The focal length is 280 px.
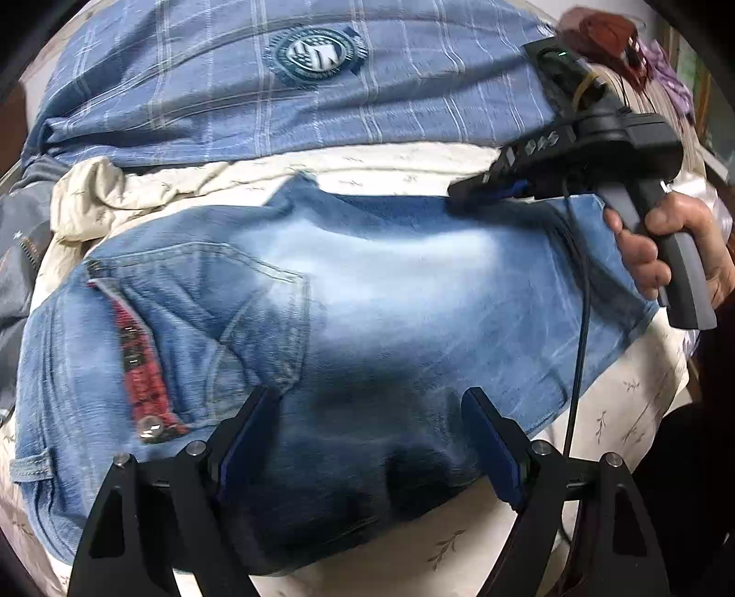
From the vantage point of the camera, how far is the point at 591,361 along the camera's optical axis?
6.25 inches

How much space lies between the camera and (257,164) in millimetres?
303

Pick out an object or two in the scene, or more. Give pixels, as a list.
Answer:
- black cable [580, 349]
- round badge [317, 51]
- cream patterned sheet [610, 413]

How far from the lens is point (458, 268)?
18.5 cm

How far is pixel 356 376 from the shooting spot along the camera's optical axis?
136 millimetres

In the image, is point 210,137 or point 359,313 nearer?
point 359,313

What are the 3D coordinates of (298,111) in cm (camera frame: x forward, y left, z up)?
(30.7, 9.3, 28.3)

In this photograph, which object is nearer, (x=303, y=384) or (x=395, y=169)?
(x=303, y=384)

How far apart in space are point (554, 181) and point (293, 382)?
23.3cm

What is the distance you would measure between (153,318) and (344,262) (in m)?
0.12

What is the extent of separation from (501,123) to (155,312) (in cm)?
57.7

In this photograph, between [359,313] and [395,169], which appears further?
[395,169]

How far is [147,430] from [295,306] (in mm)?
100

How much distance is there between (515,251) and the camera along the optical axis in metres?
0.20

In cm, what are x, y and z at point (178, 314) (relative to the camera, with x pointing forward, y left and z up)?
(11.9, 9.4, 0.1)

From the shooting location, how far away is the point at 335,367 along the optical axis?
13.8 centimetres

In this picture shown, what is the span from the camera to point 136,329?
0.326 feet

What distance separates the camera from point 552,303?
0.593 ft
